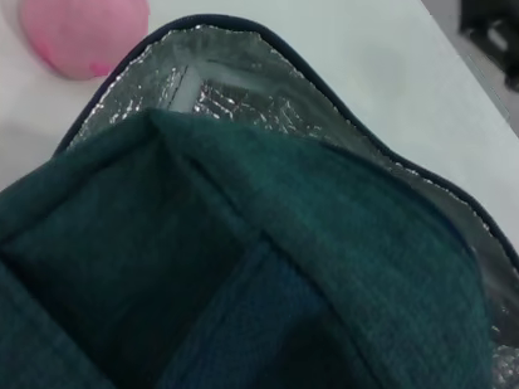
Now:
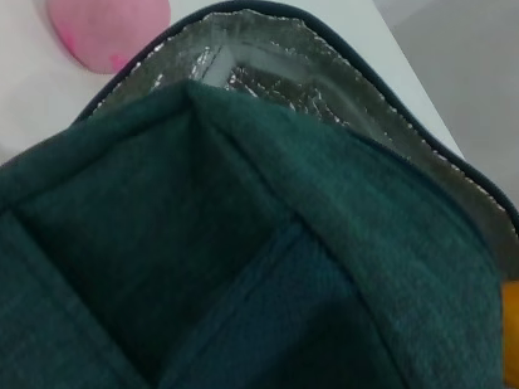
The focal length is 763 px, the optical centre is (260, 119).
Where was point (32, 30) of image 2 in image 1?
[4, 46]
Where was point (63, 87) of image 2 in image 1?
[42, 102]
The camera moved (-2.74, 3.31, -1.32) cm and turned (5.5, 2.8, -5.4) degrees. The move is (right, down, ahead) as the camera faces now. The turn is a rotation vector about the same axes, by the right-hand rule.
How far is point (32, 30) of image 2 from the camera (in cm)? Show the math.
Same point in image 1: (4, 46)
Lens distortion: small
Without the rotation = (4, 46) rotated by (-5.5, -2.8, 5.4) degrees = (-32, 93)
Disparity in x = -32 − 32 = -64 px
Pixels from centre = -32 − 260 = -292 px
Depth = (focal length × move right − pixels from centre × move ahead) / disparity = (763 × (-2.74) − (-292) × (-1.32)) / (-64) = (-2090.62 − 385.44) / (-64) = -2476.06 / (-64) = 38.7 cm
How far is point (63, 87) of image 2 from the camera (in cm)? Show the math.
Same point in image 1: (42, 102)
Lens distortion: small
Without the rotation = (42, 102) rotated by (-5.5, -2.8, 5.4) degrees = (0, 153)
Disparity in y = 153 − 87 = 66 px
Pixels from centre = 153 − 119 = 34 px
Depth = (focal length × move down − pixels from centre × move ahead) / disparity = (763 × 3.31 − 34 × (-1.32)) / 66 = (2525.53 − (-44.88)) / 66 = 2570.41 / 66 = 38.9 cm
